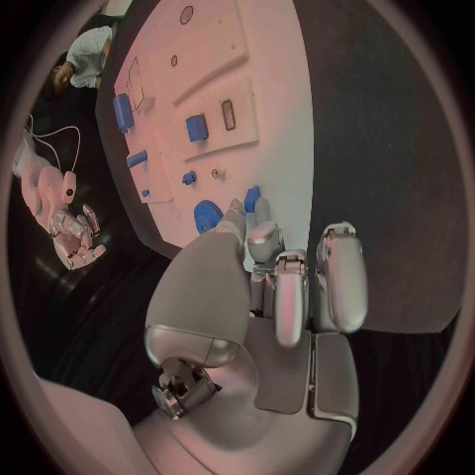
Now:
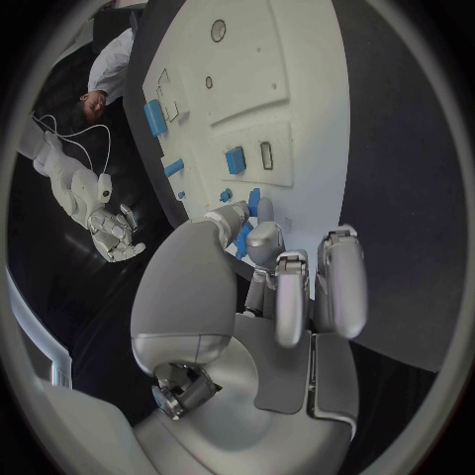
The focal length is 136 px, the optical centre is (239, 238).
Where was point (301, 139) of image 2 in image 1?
[262, 90]
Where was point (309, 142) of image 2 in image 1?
[270, 92]
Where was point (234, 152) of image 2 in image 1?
[195, 119]
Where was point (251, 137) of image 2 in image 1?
[213, 99]
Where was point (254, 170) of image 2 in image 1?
[217, 135]
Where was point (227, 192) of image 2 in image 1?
[190, 174]
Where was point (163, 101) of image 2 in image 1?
[131, 92]
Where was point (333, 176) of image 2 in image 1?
[300, 120]
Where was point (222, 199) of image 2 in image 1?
[185, 181]
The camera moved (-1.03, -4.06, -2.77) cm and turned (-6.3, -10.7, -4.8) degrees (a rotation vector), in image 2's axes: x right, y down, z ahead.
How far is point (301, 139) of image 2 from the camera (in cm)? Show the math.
Match in image 1: (262, 90)
Lens distortion: too large to triangulate
Depth by eye ~ 10.2 cm
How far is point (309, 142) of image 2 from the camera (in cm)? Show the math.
Match in image 1: (270, 92)
Lens distortion: too large to triangulate
Depth by eye ~ 9.9 cm
